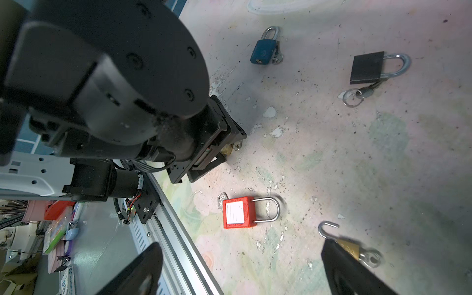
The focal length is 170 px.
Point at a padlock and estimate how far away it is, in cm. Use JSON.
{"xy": [240, 207], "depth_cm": 23.3}
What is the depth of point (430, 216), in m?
0.147
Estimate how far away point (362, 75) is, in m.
0.191
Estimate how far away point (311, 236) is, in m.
0.195
